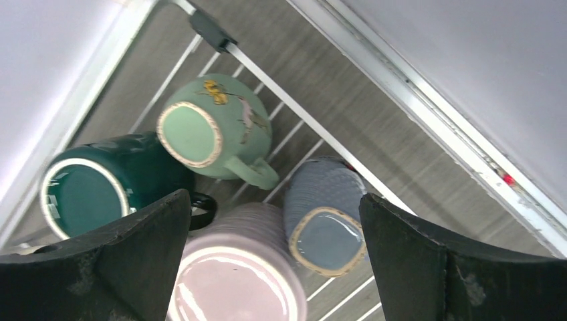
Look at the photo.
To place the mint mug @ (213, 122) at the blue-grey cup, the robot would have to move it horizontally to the right in the image.
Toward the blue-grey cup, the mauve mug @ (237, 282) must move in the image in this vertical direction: up.
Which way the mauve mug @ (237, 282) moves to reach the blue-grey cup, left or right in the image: right.
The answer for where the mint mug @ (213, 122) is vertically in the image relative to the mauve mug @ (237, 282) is up.
